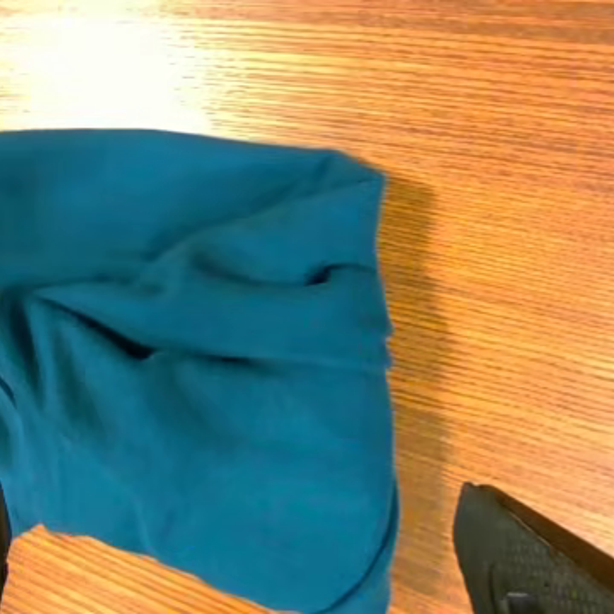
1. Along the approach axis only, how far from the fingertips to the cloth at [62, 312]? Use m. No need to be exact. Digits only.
0.17
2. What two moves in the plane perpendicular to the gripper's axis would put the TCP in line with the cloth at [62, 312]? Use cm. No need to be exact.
left: 9 / down: 4
